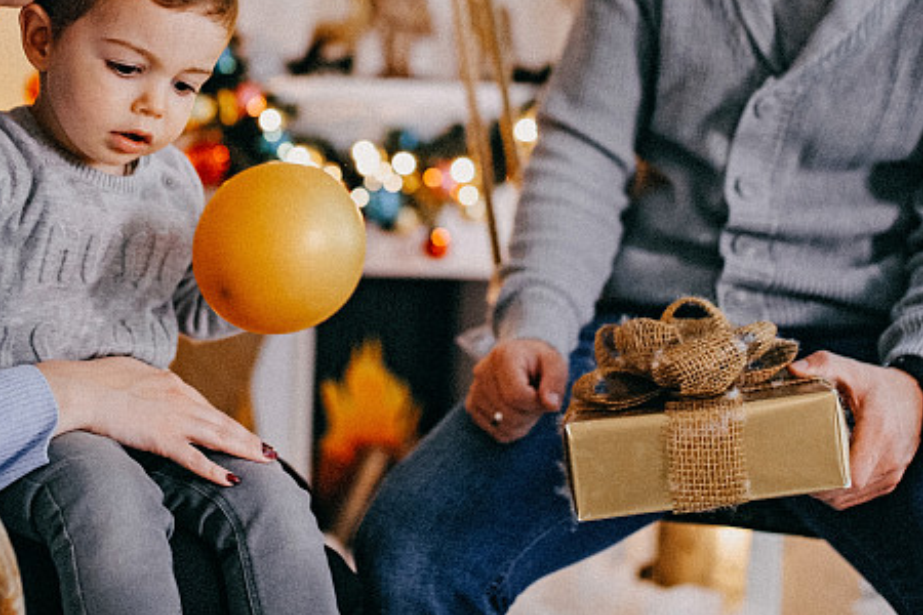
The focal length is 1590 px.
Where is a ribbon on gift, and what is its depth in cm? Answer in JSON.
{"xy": [690, 392], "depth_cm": 121.7}
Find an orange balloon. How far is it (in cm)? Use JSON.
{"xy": [279, 249], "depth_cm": 117.0}
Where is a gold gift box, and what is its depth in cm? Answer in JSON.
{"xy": [770, 449], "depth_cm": 121.1}
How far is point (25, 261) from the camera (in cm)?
124.0
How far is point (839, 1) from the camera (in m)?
1.525
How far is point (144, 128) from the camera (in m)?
1.223
